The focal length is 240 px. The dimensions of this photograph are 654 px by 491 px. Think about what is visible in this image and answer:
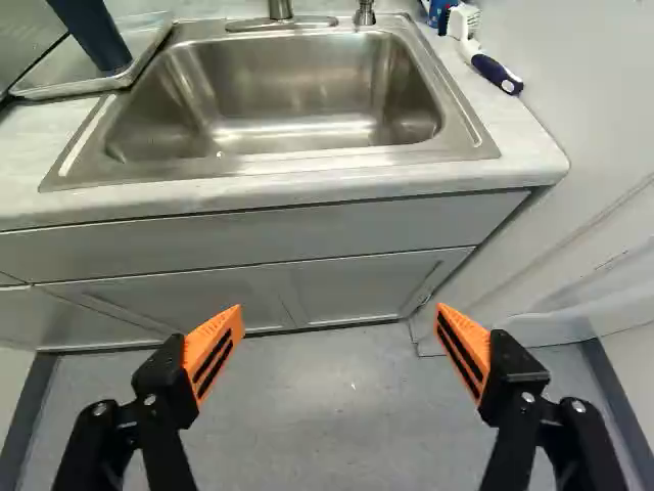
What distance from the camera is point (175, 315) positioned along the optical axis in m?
0.72

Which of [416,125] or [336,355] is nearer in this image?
[416,125]

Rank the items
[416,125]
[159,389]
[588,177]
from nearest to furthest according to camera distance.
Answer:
[159,389] → [588,177] → [416,125]

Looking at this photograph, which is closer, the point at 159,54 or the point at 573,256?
the point at 573,256

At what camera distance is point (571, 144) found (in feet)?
1.07

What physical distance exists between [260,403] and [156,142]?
928mm

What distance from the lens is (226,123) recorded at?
656 mm

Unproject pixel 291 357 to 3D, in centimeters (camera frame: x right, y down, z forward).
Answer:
(-18.5, 43.1, 102.5)

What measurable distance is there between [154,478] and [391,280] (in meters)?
0.59

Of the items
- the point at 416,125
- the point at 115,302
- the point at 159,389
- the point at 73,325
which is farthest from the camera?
the point at 73,325

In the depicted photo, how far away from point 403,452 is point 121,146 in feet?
3.84

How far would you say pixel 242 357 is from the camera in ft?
3.35

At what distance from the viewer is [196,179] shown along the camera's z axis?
31.8 centimetres

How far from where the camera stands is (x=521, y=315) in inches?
18.20

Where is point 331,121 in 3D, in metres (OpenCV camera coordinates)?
(-0.012, -0.375, 0.685)

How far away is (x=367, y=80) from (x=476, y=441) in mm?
1253

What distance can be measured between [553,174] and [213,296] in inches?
27.68

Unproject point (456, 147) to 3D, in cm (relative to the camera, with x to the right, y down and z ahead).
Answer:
(17.1, -15.2, 34.6)

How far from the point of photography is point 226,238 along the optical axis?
15.46 inches

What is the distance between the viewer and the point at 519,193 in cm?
37.0

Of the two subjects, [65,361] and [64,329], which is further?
[65,361]

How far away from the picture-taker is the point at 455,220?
416mm

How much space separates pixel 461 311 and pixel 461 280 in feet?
0.29
